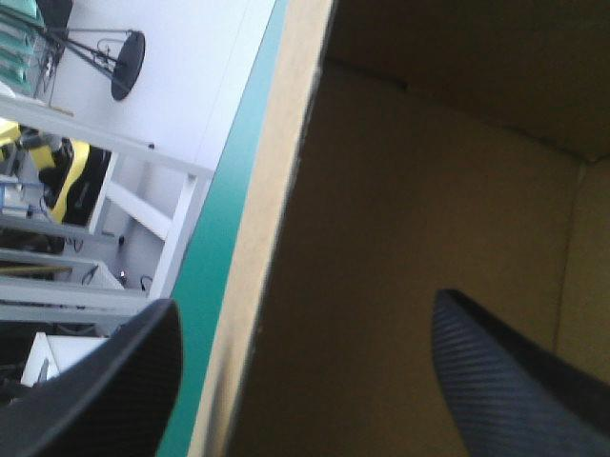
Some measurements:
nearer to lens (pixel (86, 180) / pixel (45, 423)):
pixel (45, 423)
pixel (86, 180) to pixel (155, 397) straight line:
3310 mm
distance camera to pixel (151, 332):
99 mm
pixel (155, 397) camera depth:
102 mm
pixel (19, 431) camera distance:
65 mm
